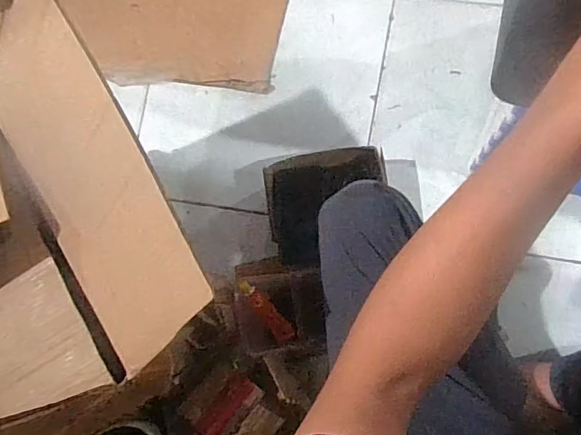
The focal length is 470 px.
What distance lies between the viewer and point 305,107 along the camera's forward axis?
0.832 metres

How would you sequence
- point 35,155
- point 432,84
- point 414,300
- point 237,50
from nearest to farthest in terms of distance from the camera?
point 414,300 < point 35,155 < point 432,84 < point 237,50

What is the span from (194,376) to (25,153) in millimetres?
356

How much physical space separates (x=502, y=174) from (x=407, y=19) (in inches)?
26.36

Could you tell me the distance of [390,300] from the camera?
0.280 m

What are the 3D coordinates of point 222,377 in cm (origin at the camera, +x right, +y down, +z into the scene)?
(-9.6, 23.6, 68.1)

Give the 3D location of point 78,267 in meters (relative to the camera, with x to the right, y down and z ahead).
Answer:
(-0.249, 0.066, 0.604)

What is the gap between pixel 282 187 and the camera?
2.491ft

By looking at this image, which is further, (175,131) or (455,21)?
(175,131)

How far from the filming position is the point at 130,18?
36.54 inches

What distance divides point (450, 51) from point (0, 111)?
0.642 m

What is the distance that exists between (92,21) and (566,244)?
874mm

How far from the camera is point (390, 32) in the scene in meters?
0.826

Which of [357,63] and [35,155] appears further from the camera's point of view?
[357,63]

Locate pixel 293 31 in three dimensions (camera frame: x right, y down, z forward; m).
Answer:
(0.014, -0.307, 0.866)

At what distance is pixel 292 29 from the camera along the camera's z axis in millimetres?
868

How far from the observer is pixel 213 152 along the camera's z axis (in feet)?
2.740

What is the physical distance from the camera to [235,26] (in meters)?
0.893

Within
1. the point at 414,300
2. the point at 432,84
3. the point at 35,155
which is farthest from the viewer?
the point at 432,84

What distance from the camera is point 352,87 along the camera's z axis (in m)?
0.820

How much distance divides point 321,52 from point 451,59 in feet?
0.712

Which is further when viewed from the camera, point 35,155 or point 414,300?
point 35,155

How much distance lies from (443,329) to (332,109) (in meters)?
0.606
